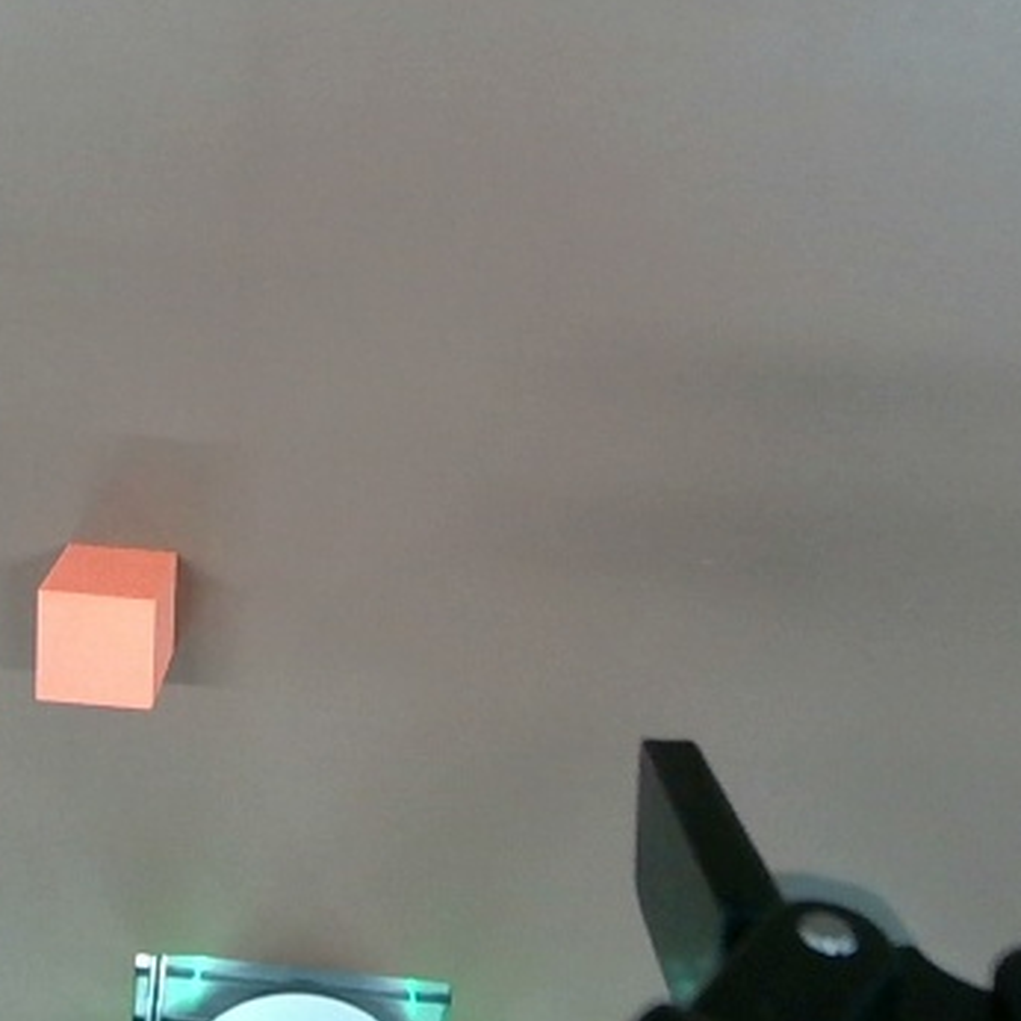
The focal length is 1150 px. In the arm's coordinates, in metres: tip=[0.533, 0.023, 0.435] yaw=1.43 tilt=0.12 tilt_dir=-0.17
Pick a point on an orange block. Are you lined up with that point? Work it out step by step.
Orange block: pixel (107, 597)
Going straight down, the gripper lands at: (360, 263)
Gap right in the image ≈ -0.129 m
Gap up in the image ≈ -0.158 m
Image right, in the arm's axes = (cos(yaw), sin(yaw)) = (cos(1.43), sin(1.43)) = (0.140, 0.990)
Image up, in the arm's axes = (-sin(yaw), cos(yaw)) = (-0.990, 0.140)
Move = gap right × image right + gap up × image up = -0.129 × (0.140, 0.990) + (-0.158) × (-0.990, 0.140) = (0.138, -0.150) m
Target = tip + move = (0.533, 0.023) + (0.138, -0.150) = (0.671, -0.127) m
Length of the move = √(0.138² + (-0.150)²) = 0.204 m
Lined up (within 0.02 m)? 0.204 ≥ 0.02, so no
